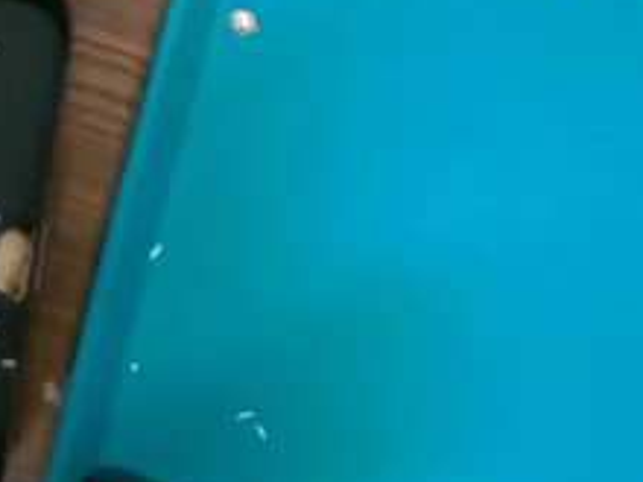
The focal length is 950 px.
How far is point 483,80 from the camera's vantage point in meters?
0.346

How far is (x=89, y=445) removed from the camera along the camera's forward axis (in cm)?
33.4

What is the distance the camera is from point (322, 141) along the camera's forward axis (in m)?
0.343

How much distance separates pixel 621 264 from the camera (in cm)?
34.9

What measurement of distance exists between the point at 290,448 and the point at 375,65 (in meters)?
0.140

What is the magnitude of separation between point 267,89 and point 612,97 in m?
0.125

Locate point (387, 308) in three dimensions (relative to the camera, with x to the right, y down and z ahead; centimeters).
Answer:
(2.4, 2.5, 34.5)

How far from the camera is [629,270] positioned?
1.147ft

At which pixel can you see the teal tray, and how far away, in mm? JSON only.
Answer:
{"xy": [641, 261], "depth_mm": 350}

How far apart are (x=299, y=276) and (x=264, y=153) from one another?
0.045 m

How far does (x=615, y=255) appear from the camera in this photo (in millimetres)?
349

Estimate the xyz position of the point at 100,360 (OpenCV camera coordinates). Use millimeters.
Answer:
(-75, 42, 332)

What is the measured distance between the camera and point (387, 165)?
34.4 cm

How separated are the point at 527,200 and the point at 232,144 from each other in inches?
4.24

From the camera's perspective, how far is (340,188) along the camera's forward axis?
0.344 meters
